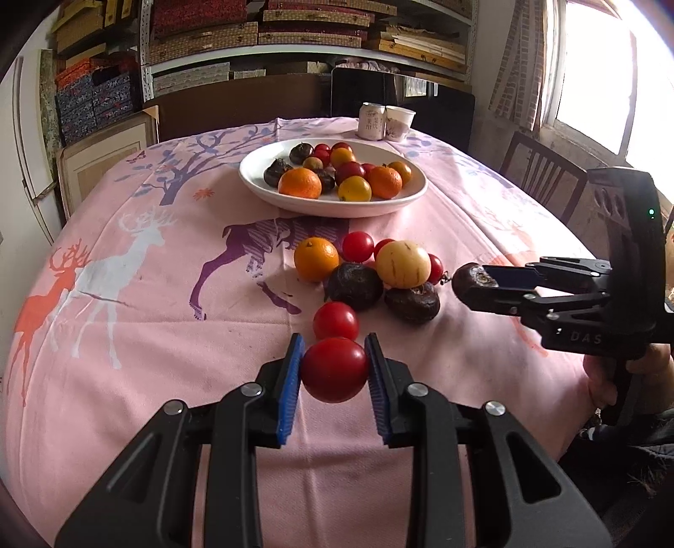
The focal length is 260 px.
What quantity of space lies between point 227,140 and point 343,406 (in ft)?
1.99

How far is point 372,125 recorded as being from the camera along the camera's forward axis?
0.53 metres

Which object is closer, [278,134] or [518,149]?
[278,134]

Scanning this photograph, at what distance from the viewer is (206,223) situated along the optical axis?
27.1 cm

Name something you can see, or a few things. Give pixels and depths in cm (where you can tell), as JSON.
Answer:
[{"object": "red tomato", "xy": [334, 370], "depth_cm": 9.7}, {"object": "white plate", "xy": [255, 175]}, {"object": "pink tablecloth", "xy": [169, 337], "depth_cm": 16.6}]

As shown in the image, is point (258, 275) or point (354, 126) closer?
point (258, 275)

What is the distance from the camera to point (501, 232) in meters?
0.30

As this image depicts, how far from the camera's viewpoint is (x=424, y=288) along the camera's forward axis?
192mm

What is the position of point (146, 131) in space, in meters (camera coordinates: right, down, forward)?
(-0.877, -0.685, 0.832)

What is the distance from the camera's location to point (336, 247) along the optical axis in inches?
10.03

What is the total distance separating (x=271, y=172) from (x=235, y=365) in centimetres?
24.5

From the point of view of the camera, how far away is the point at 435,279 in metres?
0.21

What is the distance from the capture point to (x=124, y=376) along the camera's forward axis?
133 millimetres

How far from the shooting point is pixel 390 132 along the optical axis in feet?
1.82

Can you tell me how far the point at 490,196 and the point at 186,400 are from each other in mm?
503

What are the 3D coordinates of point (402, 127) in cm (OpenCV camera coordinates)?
(16.8, -36.0, 53.5)

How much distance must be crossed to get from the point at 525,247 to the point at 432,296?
217 mm

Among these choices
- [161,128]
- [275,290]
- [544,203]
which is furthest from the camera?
[161,128]
